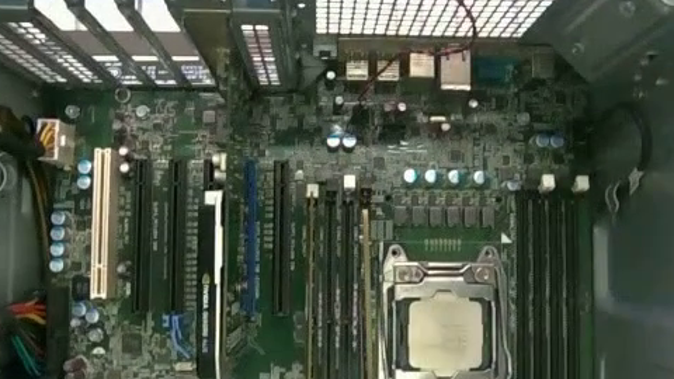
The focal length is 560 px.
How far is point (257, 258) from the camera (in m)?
0.328
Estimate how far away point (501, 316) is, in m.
0.327
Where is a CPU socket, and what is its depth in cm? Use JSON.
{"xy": [443, 330], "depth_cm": 32.2}
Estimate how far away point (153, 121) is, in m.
0.332
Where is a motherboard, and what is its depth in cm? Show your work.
Location: (315, 274)
Opposite edges: (70, 313), (588, 277)
Size in the image = √((588 − 70)² + (313 − 277)²) = 519 px
Physical size ≈ 30.5 cm
Depth = focal length × physical size ÷ size in the image = 560 × 30.5 ÷ 519 = 32.9 cm
